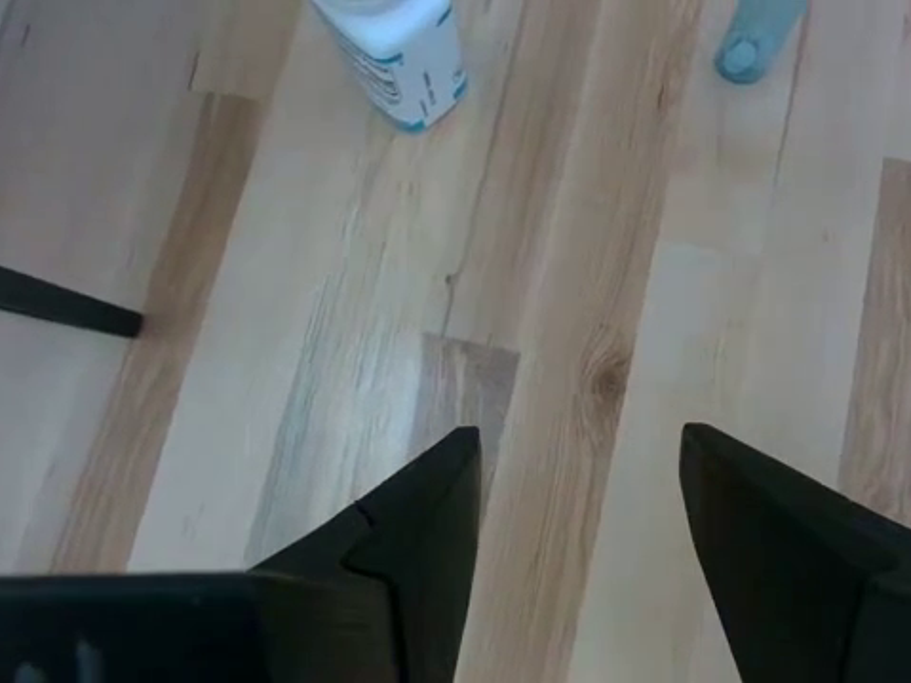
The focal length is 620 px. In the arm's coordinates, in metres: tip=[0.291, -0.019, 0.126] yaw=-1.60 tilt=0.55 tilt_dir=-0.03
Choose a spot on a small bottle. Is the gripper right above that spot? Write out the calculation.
Small bottle: at (759, 27)
Where the gripper would land: (551, 465)
Gap right in the image ≈ 0.078 m
Gap up in the image ≈ 0.160 m
Image right, in the arm's axes = (cos(yaw), sin(yaw)) = (cos(-1.60), sin(-1.60)) = (-0.029, -1.000)
Image up, in the arm's axes = (-sin(yaw), cos(yaw)) = (1.000, -0.029)
Move = gap right × image right + gap up × image up = 0.078 × (-0.029, -1.000) + 0.160 × (1.000, -0.029) = (0.158, -0.083) m
Target = tip + move = (0.291, -0.019) + (0.158, -0.083) = (0.449, -0.102) m
Length of the move = √(0.158² + (-0.083)²) = 0.178 m
Lined up (within 0.02 m)? 0.178 ≥ 0.02, so no
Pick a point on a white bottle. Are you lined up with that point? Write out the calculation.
White bottle: at (396, 33)
Where the gripper would land: (551, 465)
Gap right in the image ≈ -0.052 m
Gap up in the image ≈ 0.141 m
Image right, in the arm's axes = (cos(yaw), sin(yaw)) = (cos(-1.60), sin(-1.60)) = (-0.029, -1.000)
Image up, in the arm's axes = (-sin(yaw), cos(yaw)) = (1.000, -0.029)
Move = gap right × image right + gap up × image up = -0.052 × (-0.029, -1.000) + 0.141 × (1.000, -0.029) = (0.143, 0.048) m
Target = tip + move = (0.291, -0.019) + (0.143, 0.048) = (0.434, 0.029) m
Length of the move = √(0.143² + 0.048²) = 0.151 m
Lined up (within 0.02 m)? 0.151 ≥ 0.02, so no
